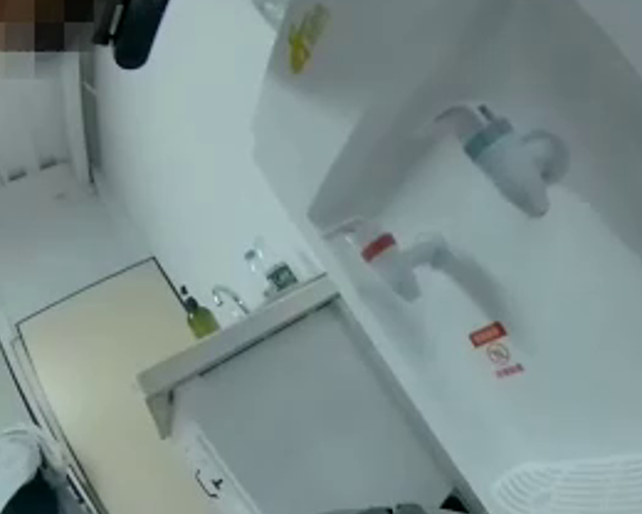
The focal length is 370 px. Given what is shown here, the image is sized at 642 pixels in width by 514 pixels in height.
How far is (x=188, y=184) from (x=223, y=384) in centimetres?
102.9

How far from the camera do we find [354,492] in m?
0.670

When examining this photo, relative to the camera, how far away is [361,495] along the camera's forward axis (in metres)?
0.673

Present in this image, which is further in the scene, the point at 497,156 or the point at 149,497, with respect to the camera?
the point at 149,497

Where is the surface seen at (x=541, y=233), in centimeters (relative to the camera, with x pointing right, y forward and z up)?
(12.7, 19.4, 1.7)

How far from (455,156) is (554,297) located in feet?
0.354

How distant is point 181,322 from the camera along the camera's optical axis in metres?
2.135

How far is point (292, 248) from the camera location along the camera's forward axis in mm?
1070

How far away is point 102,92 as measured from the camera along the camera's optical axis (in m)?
2.083

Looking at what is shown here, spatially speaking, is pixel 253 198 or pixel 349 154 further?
pixel 253 198

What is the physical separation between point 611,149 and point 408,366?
0.222 m

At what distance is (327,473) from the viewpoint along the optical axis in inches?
26.40

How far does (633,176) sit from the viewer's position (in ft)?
0.471

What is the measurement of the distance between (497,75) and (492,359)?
0.195 m

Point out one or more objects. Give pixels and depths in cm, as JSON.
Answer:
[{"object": "dispenser", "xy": [591, 260], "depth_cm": 17.4}]

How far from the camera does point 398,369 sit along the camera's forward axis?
0.305m

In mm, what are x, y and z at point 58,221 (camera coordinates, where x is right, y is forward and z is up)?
(-1833, 2468, 297)

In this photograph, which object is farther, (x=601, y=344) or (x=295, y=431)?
(x=295, y=431)
